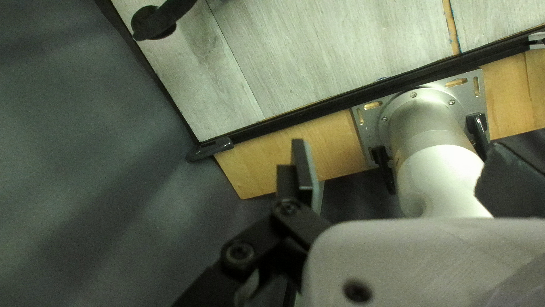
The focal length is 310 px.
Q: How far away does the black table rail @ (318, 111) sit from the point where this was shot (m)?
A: approx. 0.52 m
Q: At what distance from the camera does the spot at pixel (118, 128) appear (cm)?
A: approx. 50 cm
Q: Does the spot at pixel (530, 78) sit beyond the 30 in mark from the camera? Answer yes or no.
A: no
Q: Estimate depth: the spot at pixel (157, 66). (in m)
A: approx. 0.56 m
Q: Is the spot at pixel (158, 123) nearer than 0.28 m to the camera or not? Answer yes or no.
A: no
